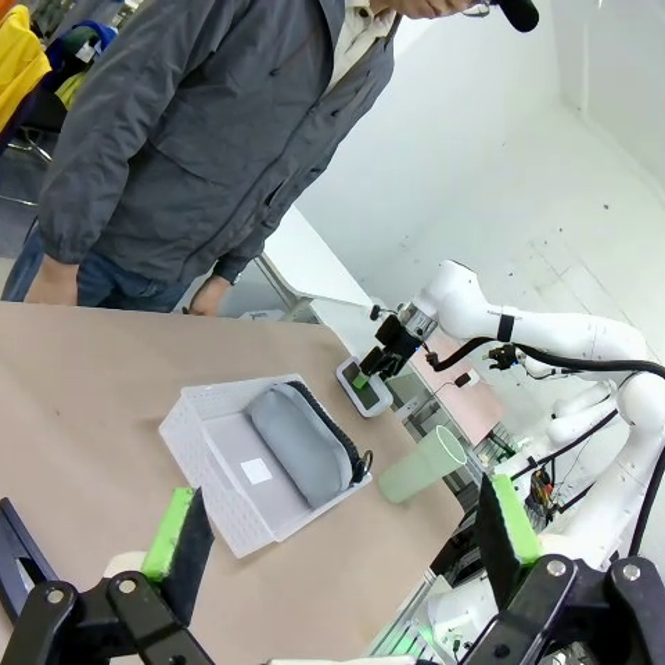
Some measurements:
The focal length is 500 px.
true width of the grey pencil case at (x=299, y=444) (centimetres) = 9.9
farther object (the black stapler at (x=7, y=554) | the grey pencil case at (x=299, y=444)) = grey pencil case
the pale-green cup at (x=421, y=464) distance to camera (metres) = 0.899
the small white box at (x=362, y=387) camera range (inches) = 42.8
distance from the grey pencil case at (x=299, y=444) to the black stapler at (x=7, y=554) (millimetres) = 431
